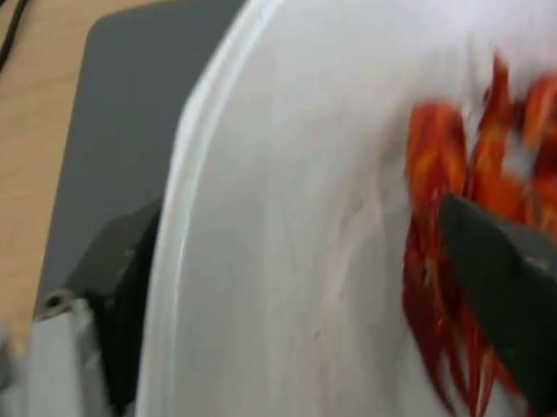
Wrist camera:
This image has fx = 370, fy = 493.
Is pixel (166, 28) at a shallower depth than pixel (433, 286)? Answer yes or no. Answer: no
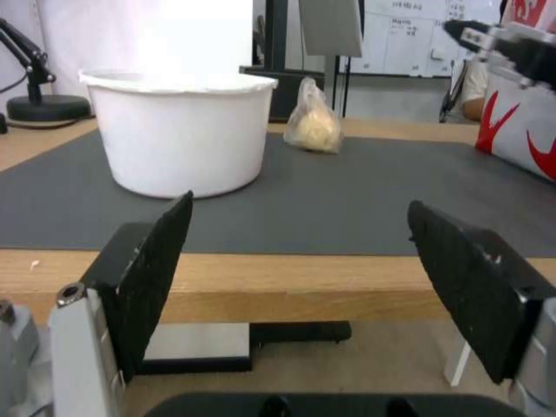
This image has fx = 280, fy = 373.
Is pixel (472, 268) at a shallower depth than pixel (432, 80)? Answer yes or no. Answer: yes
